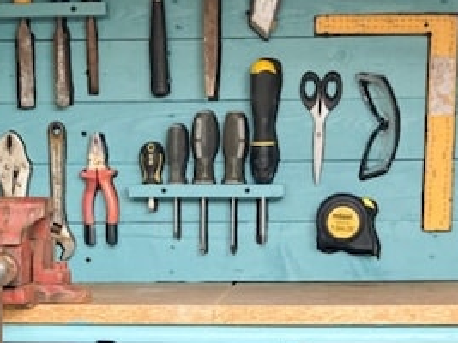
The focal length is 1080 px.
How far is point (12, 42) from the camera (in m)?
1.588
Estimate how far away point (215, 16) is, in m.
1.564
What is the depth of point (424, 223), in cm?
156.8
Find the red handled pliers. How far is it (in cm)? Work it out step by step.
Location: (102, 186)
Edge pixels: (96, 132), (108, 242)
Apparent size = √((108 - 96)² + (242 - 132)²) = 111 px
Actual size ≈ 16.1 cm
Depth = focal length × actual size / apparent size = 1080 × 16.1 / 111 = 156.6 cm
